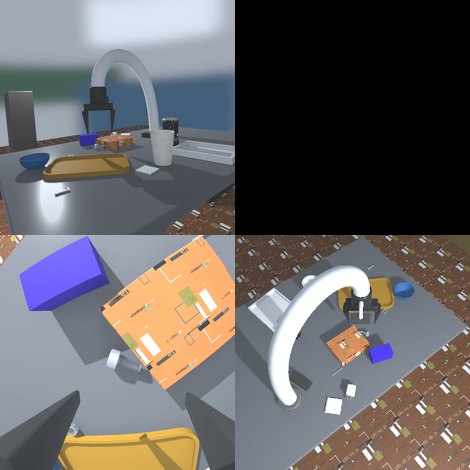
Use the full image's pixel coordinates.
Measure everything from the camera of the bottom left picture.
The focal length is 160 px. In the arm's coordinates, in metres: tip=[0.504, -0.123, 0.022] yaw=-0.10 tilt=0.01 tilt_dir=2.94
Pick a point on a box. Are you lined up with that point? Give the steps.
Box: at (179, 311)
Going straight down, the gripper lands at: (133, 372)
Error right in the picture ≈ 0.046 m
Error up in the picture ≈ 0.078 m
Picture right, in the arm's axes = (cos(yaw), sin(yaw)) = (cos(-0.10), sin(-0.10)) = (0.995, -0.100)
Picture up, in the arm's axes = (-sin(yaw), cos(yaw)) = (0.100, 0.995)
Move = error right * picture right + error up * picture up = 0.046 * (0.995, -0.100) + 0.078 * (0.100, 0.995) = (0.054, 0.073) m
Goal = tip + move = (0.504, -0.123) + (0.054, 0.073) = (0.558, -0.050) m
Length of the move = sqrt(0.054^2 + 0.073^2) = 0.091 m
Lined up (within 0.02 m)? 0.091 >= 0.02, so no
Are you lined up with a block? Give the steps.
Block: at (63, 276)
Going straight down, the gripper lands at: (133, 372)
Error right in the picture ≈ -0.069 m
Error up in the picture ≈ 0.113 m
Picture right, in the arm's axes = (cos(yaw), sin(yaw)) = (cos(-0.10), sin(-0.10)) = (0.995, -0.100)
Picture up, in the arm's axes = (-sin(yaw), cos(yaw)) = (0.100, 0.995)
Move = error right * picture right + error up * picture up = -0.069 * (0.995, -0.100) + 0.113 * (0.100, 0.995) = (-0.057, 0.119) m
Goal = tip + move = (0.504, -0.123) + (-0.057, 0.119) = (0.447, -0.004) m
Length of the move = sqrt((-0.057)^2 + 0.119^2) = 0.132 m
Lined up (within 0.02 m)? 0.132 >= 0.02, so no
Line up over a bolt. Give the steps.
Bolt: at (116, 360)
Going straight down, the gripper lands at: (133, 372)
Error right in the picture ≈ -0.018 m
Error up in the picture ≈ 0.022 m
Picture right, in the arm's axes = (cos(yaw), sin(yaw)) = (cos(-0.10), sin(-0.10)) = (0.995, -0.100)
Picture up, in the arm's axes = (-sin(yaw), cos(yaw)) = (0.100, 0.995)
Move = error right * picture right + error up * picture up = -0.018 * (0.995, -0.100) + 0.022 * (0.100, 0.995) = (-0.016, 0.024) m
Goal = tip + move = (0.504, -0.123) + (-0.016, 0.024) = (0.488, -0.099) m
Length of the move = sqrt((-0.016)^2 + 0.024^2) = 0.029 m
Lined up to begin with (within 0.02 m)? 0.029 >= 0.02, so no
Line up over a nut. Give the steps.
Nut: at (72, 431)
Going straight down, the gripper lands at: (133, 372)
Error right in the picture ≈ -0.099 m
Error up in the picture ≈ -0.107 m
Picture right, in the arm's axes = (cos(yaw), sin(yaw)) = (cos(-0.10), sin(-0.10)) = (0.995, -0.100)
Picture up, in the arm's axes = (-sin(yaw), cos(yaw)) = (0.100, 0.995)
Move = error right * picture right + error up * picture up = -0.099 * (0.995, -0.100) + (-0.107) * (0.100, 0.995) = (-0.109, -0.097) m
Goal = tip + move = (0.504, -0.123) + (-0.109, -0.097) = (0.395, -0.220) m
Length of the move = sqrt((-0.109)^2 + (-0.097)^2) = 0.146 m
Lined up to begin with (within 0.02 m)? 0.146 >= 0.02, so no
